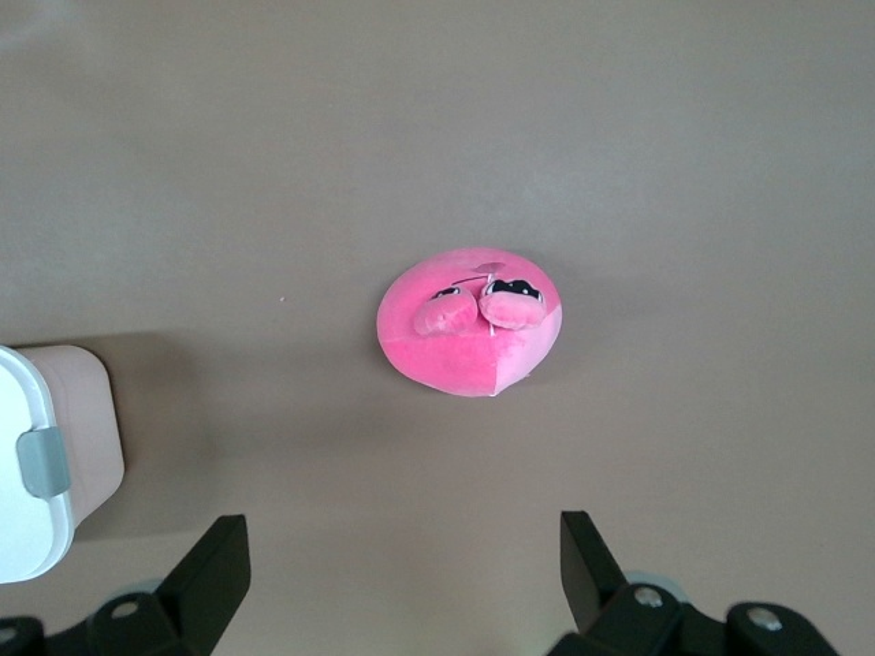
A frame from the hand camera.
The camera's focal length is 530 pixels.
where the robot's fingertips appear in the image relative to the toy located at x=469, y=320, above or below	below
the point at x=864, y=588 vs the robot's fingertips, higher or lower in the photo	lower
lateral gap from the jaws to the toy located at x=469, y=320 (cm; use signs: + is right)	+4
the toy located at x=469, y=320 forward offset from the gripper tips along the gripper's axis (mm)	277
